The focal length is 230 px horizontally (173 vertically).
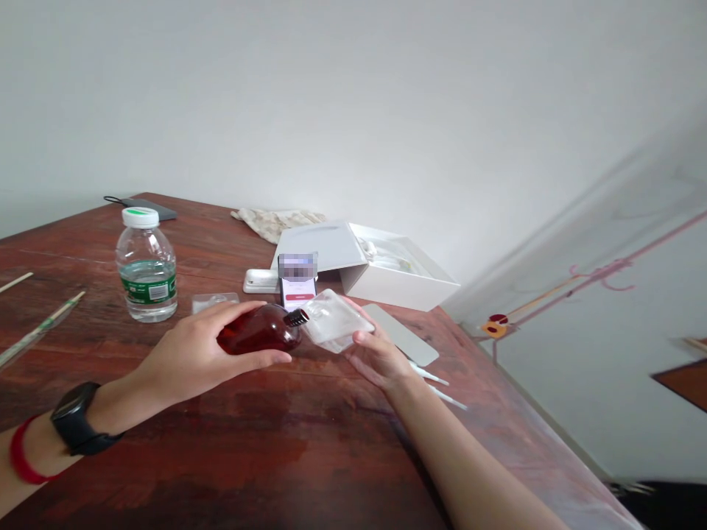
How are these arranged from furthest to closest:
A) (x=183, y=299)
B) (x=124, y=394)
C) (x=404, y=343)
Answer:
(x=404, y=343) > (x=183, y=299) > (x=124, y=394)

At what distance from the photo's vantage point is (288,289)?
1.373 feet

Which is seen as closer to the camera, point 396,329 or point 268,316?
point 268,316

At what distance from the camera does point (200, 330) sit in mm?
186

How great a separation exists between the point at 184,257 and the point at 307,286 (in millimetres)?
305

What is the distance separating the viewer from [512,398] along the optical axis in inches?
18.43

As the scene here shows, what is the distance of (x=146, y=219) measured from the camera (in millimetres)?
195

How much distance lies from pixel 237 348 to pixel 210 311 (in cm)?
6.4

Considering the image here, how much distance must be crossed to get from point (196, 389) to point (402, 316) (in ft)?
1.523

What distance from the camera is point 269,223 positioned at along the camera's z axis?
2.315 ft

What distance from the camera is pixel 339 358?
0.371m

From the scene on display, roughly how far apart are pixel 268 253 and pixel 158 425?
48.0 cm

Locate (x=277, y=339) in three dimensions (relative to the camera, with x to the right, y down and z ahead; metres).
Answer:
(-0.078, 0.104, 0.228)

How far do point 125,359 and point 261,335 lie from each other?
7.61 inches

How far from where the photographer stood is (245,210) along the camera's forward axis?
0.730 meters

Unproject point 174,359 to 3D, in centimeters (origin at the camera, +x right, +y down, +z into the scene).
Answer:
(-15.2, 11.0, 16.8)

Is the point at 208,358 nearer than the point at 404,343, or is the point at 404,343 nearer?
the point at 208,358

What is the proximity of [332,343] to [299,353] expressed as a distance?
0.102 metres

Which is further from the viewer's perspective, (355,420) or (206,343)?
(355,420)

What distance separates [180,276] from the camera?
38.7 cm

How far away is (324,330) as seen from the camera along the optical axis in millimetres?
257

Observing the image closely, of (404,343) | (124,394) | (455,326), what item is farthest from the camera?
(455,326)

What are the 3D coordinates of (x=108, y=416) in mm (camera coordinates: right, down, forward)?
(-179, 152, 132)
